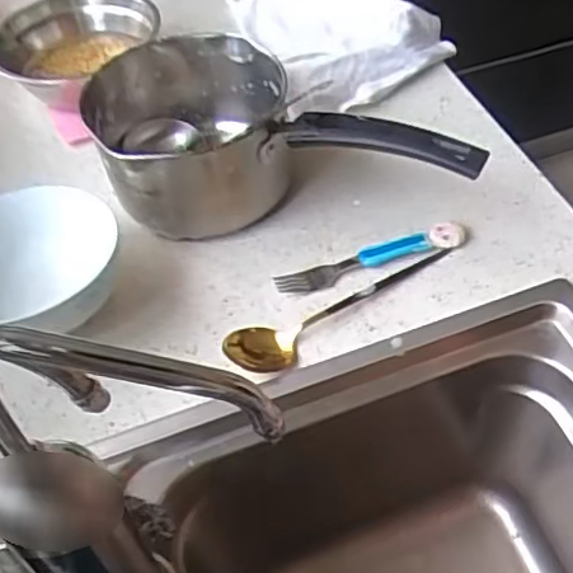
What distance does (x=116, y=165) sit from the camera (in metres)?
0.572

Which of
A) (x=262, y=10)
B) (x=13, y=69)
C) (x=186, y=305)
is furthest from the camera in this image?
(x=262, y=10)

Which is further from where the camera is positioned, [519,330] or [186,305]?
[186,305]

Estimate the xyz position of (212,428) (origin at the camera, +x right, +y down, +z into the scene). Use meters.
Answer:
(-0.050, 0.097, 0.485)

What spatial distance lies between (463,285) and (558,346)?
8.9cm

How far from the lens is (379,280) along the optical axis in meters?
0.552

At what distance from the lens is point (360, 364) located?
0.499 meters

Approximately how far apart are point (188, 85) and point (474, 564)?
0.503m

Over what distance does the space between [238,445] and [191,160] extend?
0.211 m

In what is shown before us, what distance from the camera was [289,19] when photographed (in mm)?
799

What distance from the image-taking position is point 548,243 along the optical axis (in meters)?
0.562

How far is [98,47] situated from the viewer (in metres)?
0.795

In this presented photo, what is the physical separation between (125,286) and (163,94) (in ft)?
0.672

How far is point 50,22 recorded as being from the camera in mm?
765

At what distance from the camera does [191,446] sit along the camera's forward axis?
482 millimetres

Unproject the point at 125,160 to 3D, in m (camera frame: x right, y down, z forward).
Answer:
(-0.116, -0.091, 0.548)

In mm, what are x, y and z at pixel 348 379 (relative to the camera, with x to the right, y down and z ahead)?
(44, 66, 497)

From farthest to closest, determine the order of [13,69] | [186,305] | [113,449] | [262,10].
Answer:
1. [262,10]
2. [13,69]
3. [186,305]
4. [113,449]

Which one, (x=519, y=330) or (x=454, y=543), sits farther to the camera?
(x=454, y=543)

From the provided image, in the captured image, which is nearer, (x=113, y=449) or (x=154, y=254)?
(x=113, y=449)

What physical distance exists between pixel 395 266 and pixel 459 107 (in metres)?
0.220

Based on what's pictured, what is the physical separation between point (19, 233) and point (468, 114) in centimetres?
41.3

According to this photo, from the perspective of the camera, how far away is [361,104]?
713 millimetres
